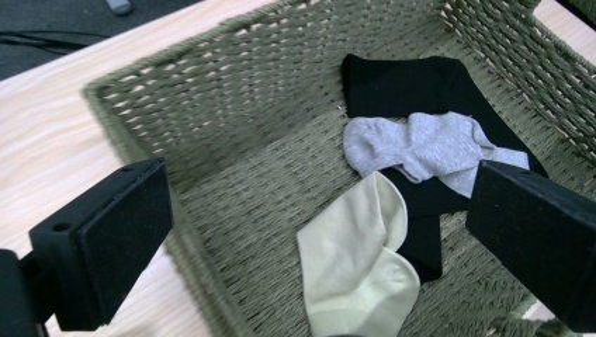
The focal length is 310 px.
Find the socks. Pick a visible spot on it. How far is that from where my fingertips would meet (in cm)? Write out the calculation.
Where the fingertips would meet: pixel (325, 174), depth ≈ 11.2 cm
Socks: pixel (361, 259), depth ≈ 23.6 cm
Ahead = object depth - fingertip depth = 23.6 - 11.2 = 12.4 cm
Right of the fingertips ≈ 4.0 cm
Down from the fingertips ≈ 6.8 cm
Straight-line distance = sqrt(ahead^2 + right^2 + down^2) = sqrt(12.4^2 + 4.0^2 + 6.8^2) = 14.7 cm
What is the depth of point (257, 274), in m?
0.254
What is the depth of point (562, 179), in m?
0.310
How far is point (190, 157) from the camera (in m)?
0.287
